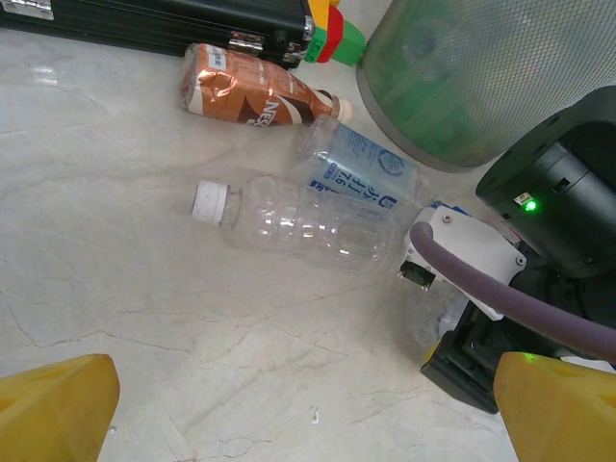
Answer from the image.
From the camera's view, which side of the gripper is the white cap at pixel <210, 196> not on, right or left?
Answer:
right
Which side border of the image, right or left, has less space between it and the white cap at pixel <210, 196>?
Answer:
left
